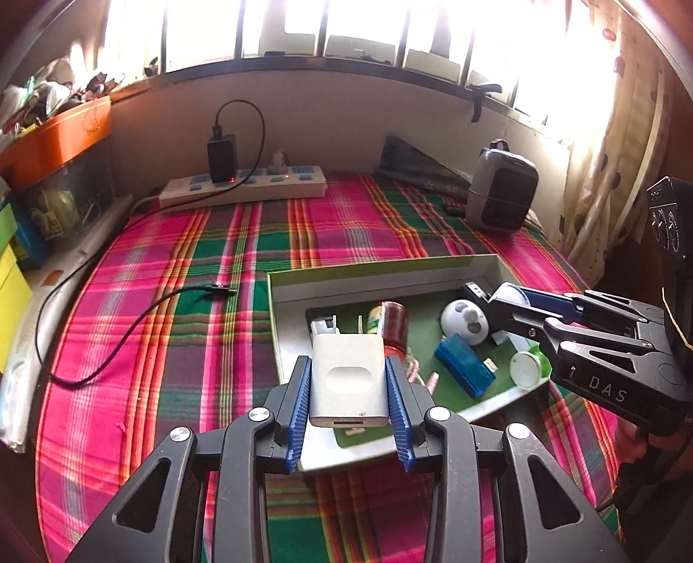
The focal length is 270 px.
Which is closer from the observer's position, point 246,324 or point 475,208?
point 246,324

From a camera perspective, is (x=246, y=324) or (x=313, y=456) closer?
(x=313, y=456)

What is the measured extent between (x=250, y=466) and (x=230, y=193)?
364 mm

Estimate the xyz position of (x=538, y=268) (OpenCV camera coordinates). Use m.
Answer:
(0.296, -0.040, 0.334)

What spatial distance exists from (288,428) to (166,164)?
0.505 m

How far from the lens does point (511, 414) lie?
173 mm

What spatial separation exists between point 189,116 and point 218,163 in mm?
139

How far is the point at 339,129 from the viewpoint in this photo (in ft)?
1.320

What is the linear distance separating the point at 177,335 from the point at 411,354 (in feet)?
0.634

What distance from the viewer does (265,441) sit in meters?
0.070

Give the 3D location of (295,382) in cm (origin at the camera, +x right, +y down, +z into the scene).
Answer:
(-1.9, 3.3, 9.6)

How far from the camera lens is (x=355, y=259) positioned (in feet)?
0.921

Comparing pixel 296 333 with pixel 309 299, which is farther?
pixel 309 299

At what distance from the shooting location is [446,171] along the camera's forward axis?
43.0 centimetres

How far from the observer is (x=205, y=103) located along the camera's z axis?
0.312m

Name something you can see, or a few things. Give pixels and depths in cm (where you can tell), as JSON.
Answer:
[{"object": "cable", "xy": [134, 325]}, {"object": "power strip", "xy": [243, 188], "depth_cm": 33.6}, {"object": "white-and-green disc", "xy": [526, 368], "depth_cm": 18.0}, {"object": "green box", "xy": [377, 275], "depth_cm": 23.3}, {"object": "white plug charger", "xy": [347, 383], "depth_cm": 10.4}, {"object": "plaid cloth", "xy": [173, 303], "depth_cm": 20.9}]

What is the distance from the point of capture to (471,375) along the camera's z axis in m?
0.180

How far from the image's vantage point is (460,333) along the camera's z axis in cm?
20.7
